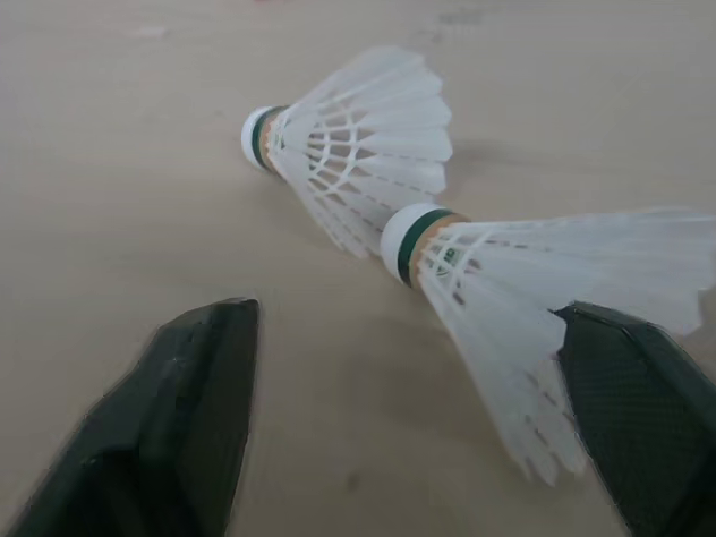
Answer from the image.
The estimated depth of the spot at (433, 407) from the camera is 10 cm.
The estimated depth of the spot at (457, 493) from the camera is 9 cm.
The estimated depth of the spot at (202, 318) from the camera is 8 cm.
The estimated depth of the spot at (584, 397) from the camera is 8 cm.
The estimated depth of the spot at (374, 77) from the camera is 15 cm.
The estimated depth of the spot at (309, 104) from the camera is 15 cm.
